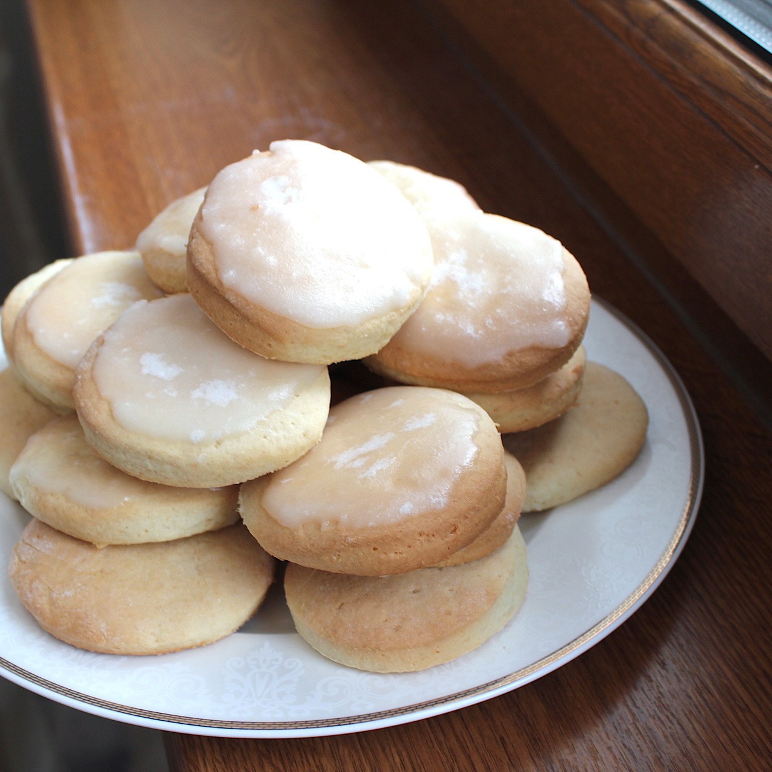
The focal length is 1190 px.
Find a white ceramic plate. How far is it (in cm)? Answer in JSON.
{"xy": [270, 654], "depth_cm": 32.6}
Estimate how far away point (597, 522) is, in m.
0.355
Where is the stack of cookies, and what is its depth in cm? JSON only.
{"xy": [270, 432], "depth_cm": 31.7}
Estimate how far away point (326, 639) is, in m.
0.320
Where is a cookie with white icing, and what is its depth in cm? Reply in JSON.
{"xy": [385, 486], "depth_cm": 31.2}
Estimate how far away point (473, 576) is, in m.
0.328
